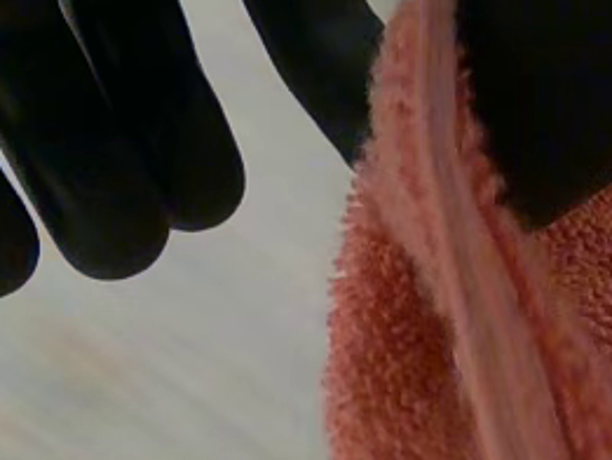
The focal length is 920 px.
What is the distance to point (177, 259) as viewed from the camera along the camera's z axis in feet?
1.640

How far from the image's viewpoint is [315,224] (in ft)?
1.687

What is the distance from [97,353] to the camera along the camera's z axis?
485 mm

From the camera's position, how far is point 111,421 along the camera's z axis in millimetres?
480

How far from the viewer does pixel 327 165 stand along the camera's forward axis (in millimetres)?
520

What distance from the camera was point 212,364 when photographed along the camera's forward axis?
1.618 feet

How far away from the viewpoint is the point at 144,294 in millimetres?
494

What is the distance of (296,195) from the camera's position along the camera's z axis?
1.689ft

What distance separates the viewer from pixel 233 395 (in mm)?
492
